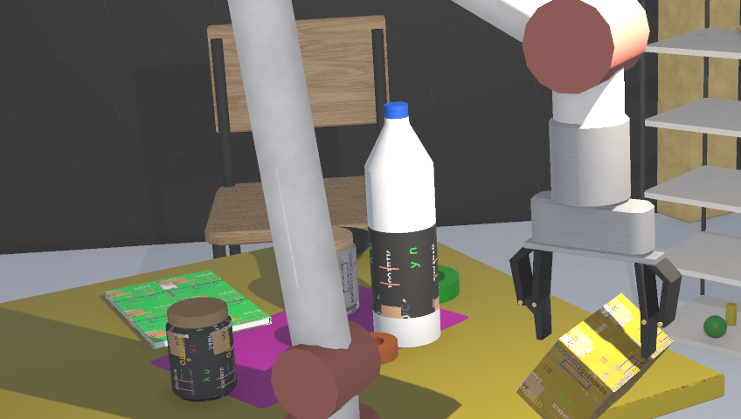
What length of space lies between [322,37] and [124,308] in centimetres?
135.3

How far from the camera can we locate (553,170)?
1.150 m

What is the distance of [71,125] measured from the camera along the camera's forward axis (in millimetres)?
4157

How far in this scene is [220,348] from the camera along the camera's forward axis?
5.003 ft

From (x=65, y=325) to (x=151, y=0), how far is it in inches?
94.51

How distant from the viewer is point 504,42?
413.6 cm

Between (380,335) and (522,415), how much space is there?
267mm

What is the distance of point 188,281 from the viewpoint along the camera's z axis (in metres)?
1.936

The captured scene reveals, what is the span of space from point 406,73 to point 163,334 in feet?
8.296

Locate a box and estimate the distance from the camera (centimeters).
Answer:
(592, 365), 114.1 centimeters

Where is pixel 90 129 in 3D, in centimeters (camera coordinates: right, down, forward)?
(-90.3, -25.8, 416.3)

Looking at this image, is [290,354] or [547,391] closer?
[547,391]

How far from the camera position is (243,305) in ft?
5.981

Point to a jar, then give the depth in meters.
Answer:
(201, 349), 1.513 meters

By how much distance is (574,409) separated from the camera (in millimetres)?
1158

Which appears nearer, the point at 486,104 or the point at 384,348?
the point at 384,348

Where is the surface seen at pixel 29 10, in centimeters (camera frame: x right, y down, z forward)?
(-107.1, -62.4, 405.2)

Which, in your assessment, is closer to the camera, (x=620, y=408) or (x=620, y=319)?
(x=620, y=319)

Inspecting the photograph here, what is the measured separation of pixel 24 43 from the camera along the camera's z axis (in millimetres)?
4079
